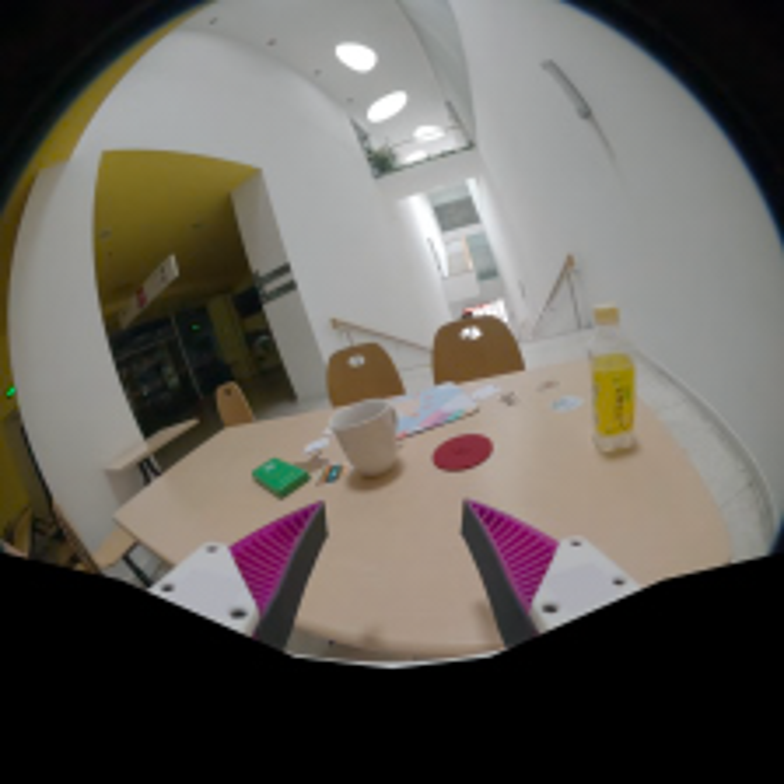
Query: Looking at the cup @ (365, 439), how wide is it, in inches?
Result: 3.1
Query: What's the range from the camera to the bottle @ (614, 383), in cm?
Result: 27.0
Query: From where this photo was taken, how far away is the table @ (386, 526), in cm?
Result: 33.6
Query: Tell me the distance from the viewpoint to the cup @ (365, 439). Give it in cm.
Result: 41.7
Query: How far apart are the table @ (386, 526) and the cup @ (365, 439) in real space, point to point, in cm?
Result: 12.7
